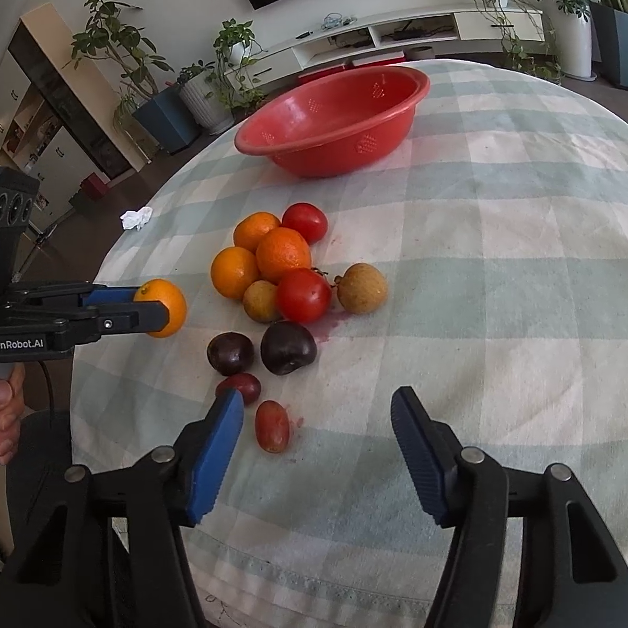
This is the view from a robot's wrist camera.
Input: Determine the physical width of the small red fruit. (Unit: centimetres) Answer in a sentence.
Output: My estimate is 1.9 centimeters.
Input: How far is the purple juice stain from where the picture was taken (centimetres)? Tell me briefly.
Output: 18.7 centimeters or so.
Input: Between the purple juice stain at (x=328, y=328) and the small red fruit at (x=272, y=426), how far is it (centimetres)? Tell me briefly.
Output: Just about 6.6 centimeters.
